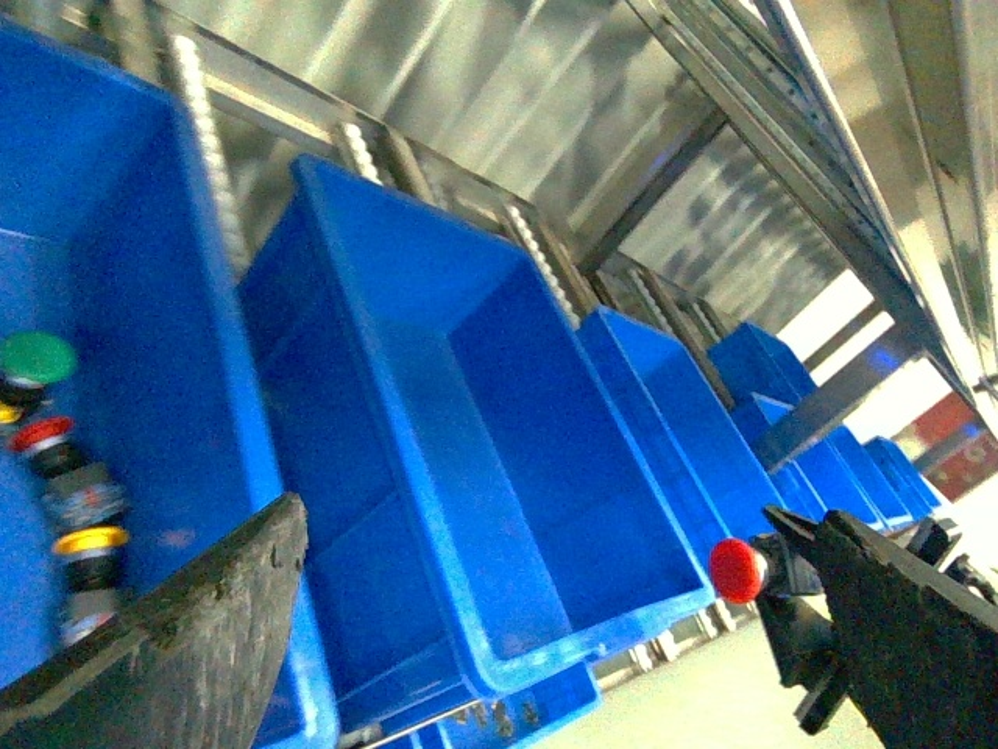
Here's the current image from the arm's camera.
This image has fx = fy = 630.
**What forward advance puts the fingertips level with the red cap at pixel column 42, row 429 in centimetres?**
23.5 cm

**Which way is the red cap at pixel column 42, row 429 from the gripper, left or right?**
left

